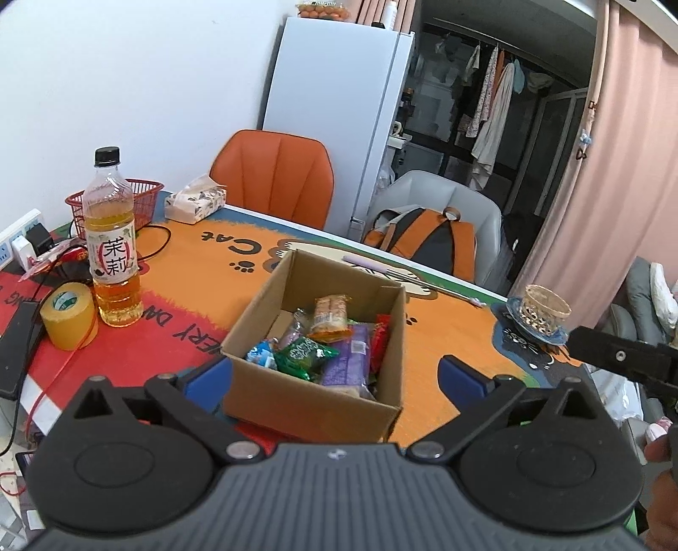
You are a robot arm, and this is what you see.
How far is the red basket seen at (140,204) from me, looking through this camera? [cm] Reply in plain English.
The depth of the red basket seen at (140,204) is 53.8 centimeters.
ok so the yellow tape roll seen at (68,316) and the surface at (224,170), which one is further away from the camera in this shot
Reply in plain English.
For the yellow tape roll seen at (68,316) versus the surface at (224,170), the deeper object is the surface at (224,170).
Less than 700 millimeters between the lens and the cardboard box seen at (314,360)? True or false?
true
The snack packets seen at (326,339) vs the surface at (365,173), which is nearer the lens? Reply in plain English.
Between the snack packets seen at (326,339) and the surface at (365,173), the lens is nearest to the snack packets seen at (326,339).
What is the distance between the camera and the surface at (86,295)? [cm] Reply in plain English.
The camera sees the surface at (86,295) at a depth of 30.5 centimeters.
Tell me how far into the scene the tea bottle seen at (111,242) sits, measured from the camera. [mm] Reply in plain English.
The tea bottle seen at (111,242) is at a depth of 285 millimeters.
